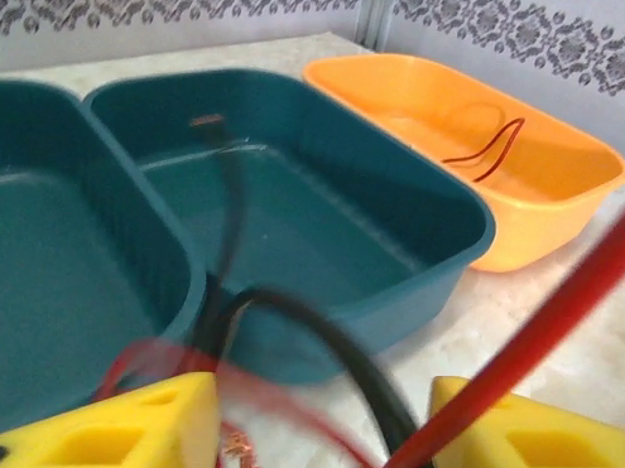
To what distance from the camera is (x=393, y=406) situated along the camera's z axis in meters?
0.079

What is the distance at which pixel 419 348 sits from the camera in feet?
0.884

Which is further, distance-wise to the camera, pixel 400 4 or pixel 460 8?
pixel 400 4

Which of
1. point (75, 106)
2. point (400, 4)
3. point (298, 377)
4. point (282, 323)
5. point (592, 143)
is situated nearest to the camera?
point (282, 323)

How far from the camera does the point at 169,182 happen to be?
1.158 ft

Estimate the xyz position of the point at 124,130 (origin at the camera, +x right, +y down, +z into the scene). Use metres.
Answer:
(-0.128, -0.071, 0.338)

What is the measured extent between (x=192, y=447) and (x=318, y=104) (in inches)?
12.43

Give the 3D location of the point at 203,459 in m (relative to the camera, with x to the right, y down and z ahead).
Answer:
(-0.017, 0.036, 0.080)

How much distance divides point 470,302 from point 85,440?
0.876 feet

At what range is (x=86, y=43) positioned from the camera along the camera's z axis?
1.648 ft

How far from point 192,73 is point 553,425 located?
0.342m

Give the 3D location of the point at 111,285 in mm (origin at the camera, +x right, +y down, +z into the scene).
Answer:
(-106, 27, 263)

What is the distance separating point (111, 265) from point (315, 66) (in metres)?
0.240

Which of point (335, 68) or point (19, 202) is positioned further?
point (335, 68)

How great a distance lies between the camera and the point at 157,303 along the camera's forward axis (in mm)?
242

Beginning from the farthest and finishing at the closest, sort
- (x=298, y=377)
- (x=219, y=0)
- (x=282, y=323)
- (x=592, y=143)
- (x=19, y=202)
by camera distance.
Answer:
(x=219, y=0) → (x=592, y=143) → (x=19, y=202) → (x=298, y=377) → (x=282, y=323)

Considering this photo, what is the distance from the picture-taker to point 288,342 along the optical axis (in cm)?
20.3

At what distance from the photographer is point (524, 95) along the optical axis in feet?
2.135

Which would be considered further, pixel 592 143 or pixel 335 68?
pixel 335 68

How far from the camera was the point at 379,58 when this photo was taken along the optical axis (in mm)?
461

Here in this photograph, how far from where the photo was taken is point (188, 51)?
0.584 meters

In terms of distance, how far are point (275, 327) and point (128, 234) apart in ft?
0.352

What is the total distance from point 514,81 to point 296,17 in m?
0.310
